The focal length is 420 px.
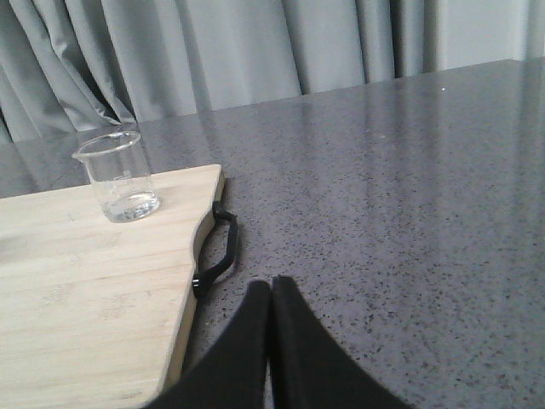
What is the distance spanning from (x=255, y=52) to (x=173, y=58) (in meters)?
0.143

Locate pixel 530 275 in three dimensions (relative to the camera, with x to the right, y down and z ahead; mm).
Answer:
(139, 44, 229)

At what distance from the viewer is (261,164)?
457 mm

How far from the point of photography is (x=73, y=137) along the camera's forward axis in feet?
2.320

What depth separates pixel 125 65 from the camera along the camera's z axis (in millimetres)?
689

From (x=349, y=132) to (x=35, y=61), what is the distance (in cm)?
55.1

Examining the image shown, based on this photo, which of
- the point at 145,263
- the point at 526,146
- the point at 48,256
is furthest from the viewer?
the point at 526,146

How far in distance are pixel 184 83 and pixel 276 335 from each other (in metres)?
0.693

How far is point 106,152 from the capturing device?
1.000ft

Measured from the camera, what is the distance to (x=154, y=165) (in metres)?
0.513

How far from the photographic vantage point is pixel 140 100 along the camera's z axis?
0.719 meters

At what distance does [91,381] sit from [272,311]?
0.436ft

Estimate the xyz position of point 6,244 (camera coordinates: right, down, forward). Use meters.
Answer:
(-0.214, 0.039, 0.334)

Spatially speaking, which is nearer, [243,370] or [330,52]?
[243,370]

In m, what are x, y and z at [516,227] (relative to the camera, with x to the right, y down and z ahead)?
(0.155, 0.020, 0.271)

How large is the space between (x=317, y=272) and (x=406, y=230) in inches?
2.90

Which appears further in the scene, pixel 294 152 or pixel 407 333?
pixel 294 152

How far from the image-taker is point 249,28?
675 millimetres

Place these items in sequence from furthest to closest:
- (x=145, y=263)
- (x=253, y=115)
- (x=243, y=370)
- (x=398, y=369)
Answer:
1. (x=253, y=115)
2. (x=145, y=263)
3. (x=398, y=369)
4. (x=243, y=370)

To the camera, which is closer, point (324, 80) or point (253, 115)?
point (253, 115)

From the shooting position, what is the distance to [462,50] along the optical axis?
2.276 feet

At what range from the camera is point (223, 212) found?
0.335 m

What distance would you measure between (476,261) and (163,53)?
2.059 feet
